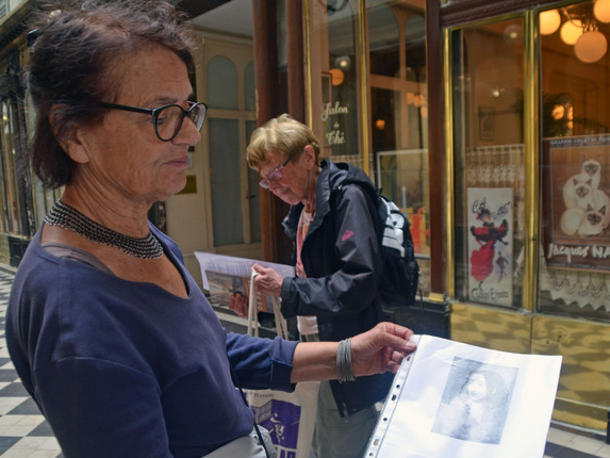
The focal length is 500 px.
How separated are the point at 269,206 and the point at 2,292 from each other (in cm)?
705

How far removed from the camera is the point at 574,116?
360 cm

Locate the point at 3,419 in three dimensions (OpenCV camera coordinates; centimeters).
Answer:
(-254, 160, 419)

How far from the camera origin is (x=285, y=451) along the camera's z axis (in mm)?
2125

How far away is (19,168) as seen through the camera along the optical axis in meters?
1.18

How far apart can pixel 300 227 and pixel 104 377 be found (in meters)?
1.78

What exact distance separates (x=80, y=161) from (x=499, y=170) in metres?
3.57

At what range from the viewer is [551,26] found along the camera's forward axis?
11.8 ft

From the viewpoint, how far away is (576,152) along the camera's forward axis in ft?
11.8

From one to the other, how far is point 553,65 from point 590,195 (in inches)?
38.1

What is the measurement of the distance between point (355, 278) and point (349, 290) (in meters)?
0.05

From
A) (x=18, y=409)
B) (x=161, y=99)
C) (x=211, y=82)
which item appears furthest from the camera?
(x=211, y=82)

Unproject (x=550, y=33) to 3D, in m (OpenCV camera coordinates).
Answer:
(1.74, -1.38, 3.62)

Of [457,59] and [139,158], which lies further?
[457,59]

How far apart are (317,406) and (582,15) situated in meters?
3.12

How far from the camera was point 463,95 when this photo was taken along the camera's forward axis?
408cm

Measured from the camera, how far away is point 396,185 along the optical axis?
4.68 m

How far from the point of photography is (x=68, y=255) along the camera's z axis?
3.05 feet

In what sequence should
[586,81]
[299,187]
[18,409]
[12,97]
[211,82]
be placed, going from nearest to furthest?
1. [299,187]
2. [586,81]
3. [18,409]
4. [211,82]
5. [12,97]

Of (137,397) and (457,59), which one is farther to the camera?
(457,59)

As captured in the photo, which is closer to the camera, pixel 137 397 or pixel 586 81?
pixel 137 397

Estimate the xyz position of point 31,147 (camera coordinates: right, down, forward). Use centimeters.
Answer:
(-58, -17, 106)

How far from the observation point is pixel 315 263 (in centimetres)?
232
